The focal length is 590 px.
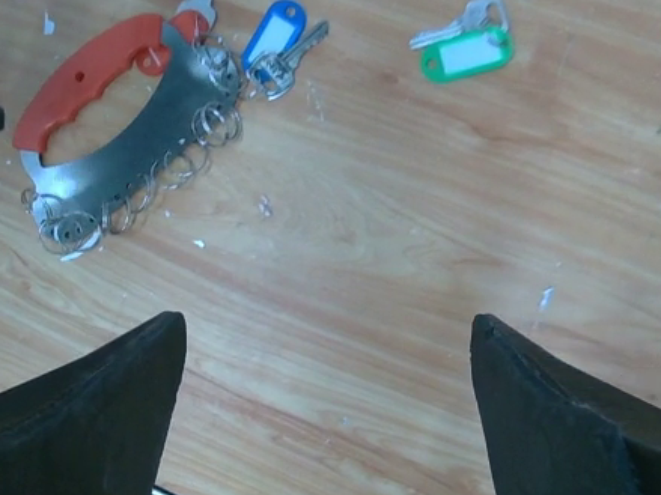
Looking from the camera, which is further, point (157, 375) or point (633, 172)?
point (633, 172)

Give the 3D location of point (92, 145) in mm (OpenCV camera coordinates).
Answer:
(-141, -61, 352)

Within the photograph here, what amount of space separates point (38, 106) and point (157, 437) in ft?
0.958

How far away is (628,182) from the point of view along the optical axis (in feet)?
0.970

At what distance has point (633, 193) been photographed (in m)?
0.295

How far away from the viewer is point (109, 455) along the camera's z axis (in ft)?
0.341

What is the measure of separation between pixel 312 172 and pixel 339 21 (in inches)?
3.38

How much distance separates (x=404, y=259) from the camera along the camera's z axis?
315 millimetres

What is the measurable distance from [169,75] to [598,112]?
23.8 centimetres

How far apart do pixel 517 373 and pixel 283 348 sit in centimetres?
22.9

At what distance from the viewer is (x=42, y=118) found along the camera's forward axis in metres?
0.353

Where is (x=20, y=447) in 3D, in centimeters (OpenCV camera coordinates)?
(-4.0, 2.6, 7.6)

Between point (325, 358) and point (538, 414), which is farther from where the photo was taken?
point (325, 358)

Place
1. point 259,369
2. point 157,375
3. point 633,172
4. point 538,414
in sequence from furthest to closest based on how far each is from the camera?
point 259,369 > point 633,172 > point 157,375 > point 538,414

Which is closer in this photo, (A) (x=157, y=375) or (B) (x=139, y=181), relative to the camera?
(A) (x=157, y=375)

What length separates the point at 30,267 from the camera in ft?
1.168

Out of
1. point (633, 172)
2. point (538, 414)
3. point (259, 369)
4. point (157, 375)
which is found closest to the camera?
point (538, 414)

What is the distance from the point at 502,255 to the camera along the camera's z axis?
1.003 ft

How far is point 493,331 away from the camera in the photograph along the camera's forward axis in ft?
0.422

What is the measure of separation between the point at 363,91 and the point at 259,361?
16.1 centimetres

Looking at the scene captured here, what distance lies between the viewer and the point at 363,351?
1.040 ft

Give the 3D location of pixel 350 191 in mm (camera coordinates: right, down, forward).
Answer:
(11, -30, 322)
